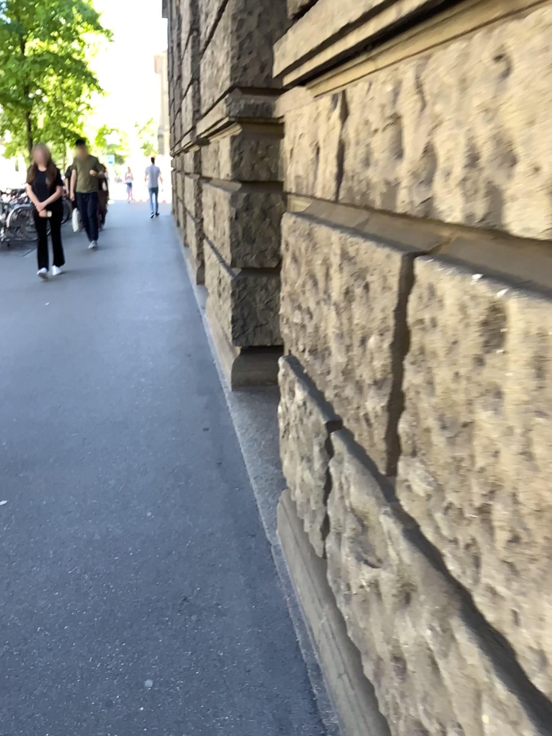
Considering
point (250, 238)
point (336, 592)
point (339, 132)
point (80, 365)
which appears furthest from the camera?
point (80, 365)

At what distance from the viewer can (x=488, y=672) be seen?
84 cm

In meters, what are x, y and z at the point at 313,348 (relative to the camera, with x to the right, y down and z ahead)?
(0.10, -0.05, 1.73)

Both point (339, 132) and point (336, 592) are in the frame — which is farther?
point (336, 592)

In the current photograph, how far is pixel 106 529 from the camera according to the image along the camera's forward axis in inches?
97.6

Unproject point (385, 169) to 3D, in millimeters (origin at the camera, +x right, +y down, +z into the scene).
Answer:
(201, -364, 1144)

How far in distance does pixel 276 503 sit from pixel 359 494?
124 cm

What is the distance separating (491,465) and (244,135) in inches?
132

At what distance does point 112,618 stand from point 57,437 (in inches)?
61.1

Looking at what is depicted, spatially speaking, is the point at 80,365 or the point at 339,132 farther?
the point at 80,365

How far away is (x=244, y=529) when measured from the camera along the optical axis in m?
2.50

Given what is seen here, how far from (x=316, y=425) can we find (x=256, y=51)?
8.41 feet

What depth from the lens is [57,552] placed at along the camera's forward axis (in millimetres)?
2326

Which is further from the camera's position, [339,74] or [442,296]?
[339,74]

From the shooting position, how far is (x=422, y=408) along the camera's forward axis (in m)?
1.01

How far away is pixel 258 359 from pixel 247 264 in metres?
0.61

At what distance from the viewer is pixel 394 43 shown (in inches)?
47.9

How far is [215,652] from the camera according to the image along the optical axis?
185cm

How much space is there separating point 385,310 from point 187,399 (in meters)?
2.88

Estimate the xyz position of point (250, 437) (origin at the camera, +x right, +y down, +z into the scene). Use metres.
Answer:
(-0.15, 0.39, 3.34)

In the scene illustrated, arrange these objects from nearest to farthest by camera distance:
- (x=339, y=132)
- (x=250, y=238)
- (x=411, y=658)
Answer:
(x=411, y=658) < (x=339, y=132) < (x=250, y=238)

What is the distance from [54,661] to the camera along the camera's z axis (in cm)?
182

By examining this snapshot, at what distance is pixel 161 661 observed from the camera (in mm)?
1818
